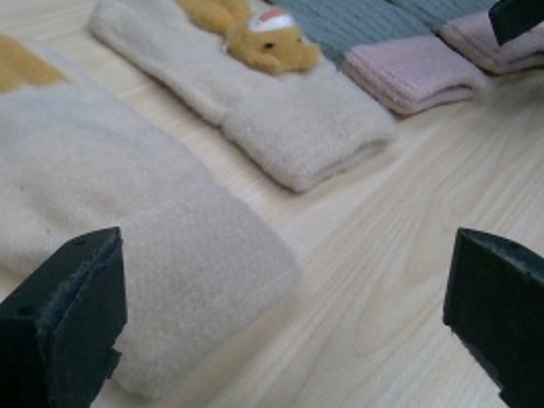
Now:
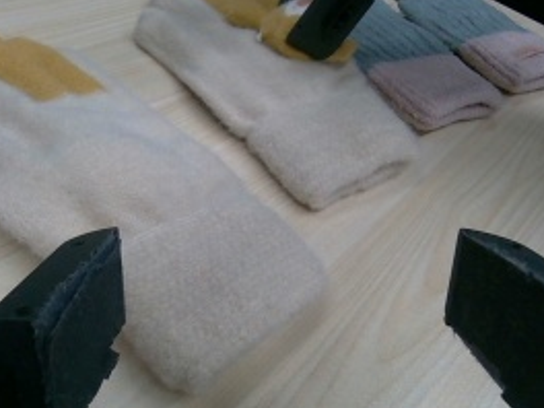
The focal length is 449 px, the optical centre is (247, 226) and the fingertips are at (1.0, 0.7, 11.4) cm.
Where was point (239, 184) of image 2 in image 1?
[207, 175]
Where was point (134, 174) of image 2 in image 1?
[93, 167]
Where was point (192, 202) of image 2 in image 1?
[156, 195]
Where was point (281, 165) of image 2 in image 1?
[261, 149]
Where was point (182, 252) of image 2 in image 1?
[143, 247]
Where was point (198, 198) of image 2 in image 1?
[162, 191]
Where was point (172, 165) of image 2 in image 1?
[134, 157]
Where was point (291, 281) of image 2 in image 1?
[259, 274]
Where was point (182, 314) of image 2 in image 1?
[141, 313]
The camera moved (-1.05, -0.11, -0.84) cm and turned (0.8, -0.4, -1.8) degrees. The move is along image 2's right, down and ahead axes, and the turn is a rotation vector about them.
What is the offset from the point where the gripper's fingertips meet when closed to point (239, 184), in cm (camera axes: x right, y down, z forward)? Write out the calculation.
In image 1: (207, 175)
Lens distortion: small
With the camera's turn undone = (207, 175) rotated by (-0.8, 0.4, 1.8) degrees = (212, 180)
Disparity in x = 212 − 239 = -27 px
Pixels from centre = 212 − 247 = -35 px
Depth = (focal length × move right − pixels from centre × move ahead) ÷ disparity = (449 × (-1.05) − (-35) × (-0.84)) ÷ (-27) = (-471.45 − 29.4) ÷ (-27) = -500.85 ÷ (-27) = 18.6 cm
Right of the camera = (x − centre x) × depth ÷ focal length = (239 − 247) × 18.6 ÷ 449 = -0.3 cm
Down from the camera = (y − centre y) × depth ÷ focal length = (184 − 226) × 18.6 ÷ 449 = -1.7 cm
Offset = (right, down, depth) − fingertips = (-0.3, -1.7, 18.6) − (1.0, 0.7, 11.4) = (-1.3, -2.4, 7.2) cm
Would the fingertips close on that exact spot? no
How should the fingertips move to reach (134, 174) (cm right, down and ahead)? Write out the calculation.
In image 1: (93, 167)
Lens distortion: small
With the camera's turn undone = (93, 167) rotated by (-0.8, 0.4, 1.8) degrees = (99, 169)
Disparity in x = 99 − 134 = -35 px
Pixels from centre = 99 − 247 = -148 px
Depth = (focal length × move right − pixels from centre × move ahead) ÷ disparity = (449 × (-1.05) − (-148) × (-0.84)) ÷ (-35) = (-471.45 − 124.32) ÷ (-35) = -595.77 ÷ (-35) = 17.0 cm
Right of the camera = (x − centre x) × depth ÷ focal length = (134 − 247) × 17.0 ÷ 449 = -4.3 cm
Down from the camera = (y − centre y) × depth ÷ focal length = (174 − 226) × 17.0 ÷ 449 = -2.0 cm
Offset = (right, down, depth) − fingertips = (-4.3, -2.0, 17.0) − (1.0, 0.7, 11.4) = (-5.3, -2.7, 5.6) cm
Would the fingertips close on that exact spot? no
